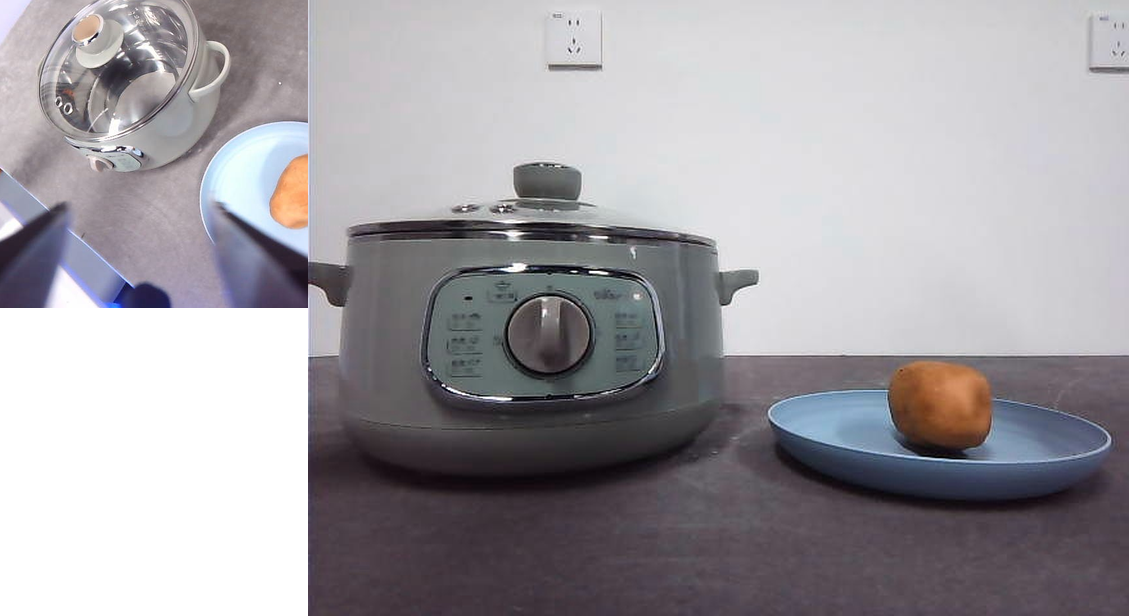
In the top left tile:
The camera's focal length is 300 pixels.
To line up with the plate at column 240, row 184, the gripper must shift right.
The forward offset of the steamer at column 142, row 119 from the gripper's fingertips along the gripper's axis is 21.8 cm.
The range from the camera to the plate at column 240, row 184 is 39.9 cm.
